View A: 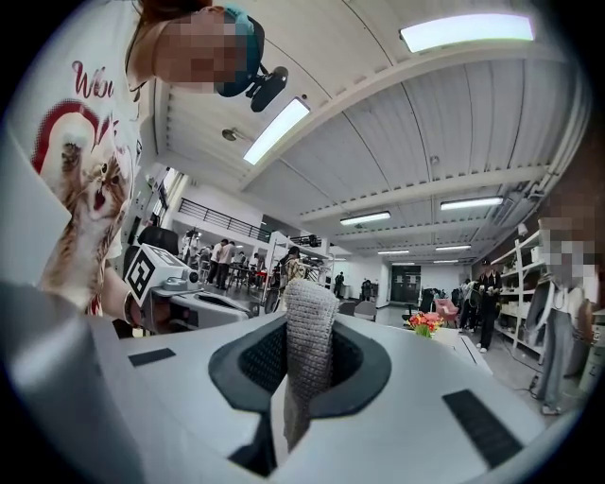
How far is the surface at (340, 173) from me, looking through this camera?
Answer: 2.4 m.
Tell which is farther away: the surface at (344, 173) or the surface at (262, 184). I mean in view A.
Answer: The surface at (262, 184).
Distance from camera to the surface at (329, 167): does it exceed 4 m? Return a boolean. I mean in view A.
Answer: False
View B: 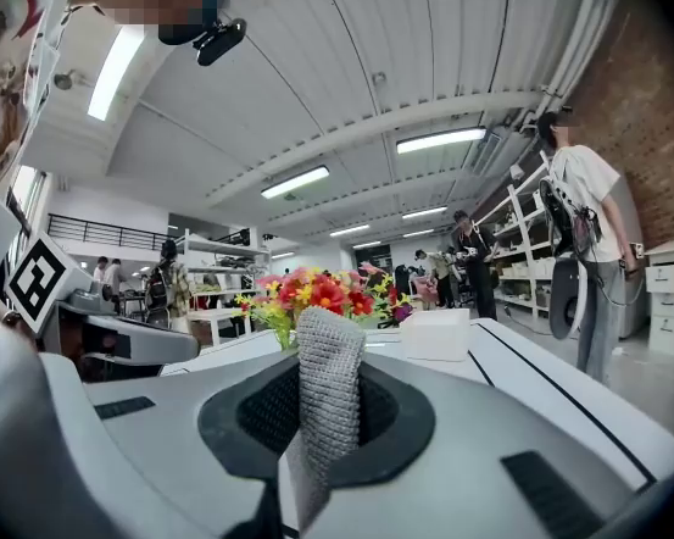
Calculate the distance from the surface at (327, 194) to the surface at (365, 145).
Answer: 1.6 m.
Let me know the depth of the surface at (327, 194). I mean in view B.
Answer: 4.0 m.
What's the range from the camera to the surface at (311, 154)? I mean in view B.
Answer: 2.3 m.
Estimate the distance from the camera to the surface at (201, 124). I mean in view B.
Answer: 1.5 m.
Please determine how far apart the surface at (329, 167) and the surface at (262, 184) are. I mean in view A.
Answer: 1.6 m.
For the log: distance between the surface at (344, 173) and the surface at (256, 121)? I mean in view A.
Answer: 1.7 m.
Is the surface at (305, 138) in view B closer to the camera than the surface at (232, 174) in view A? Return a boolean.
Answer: True
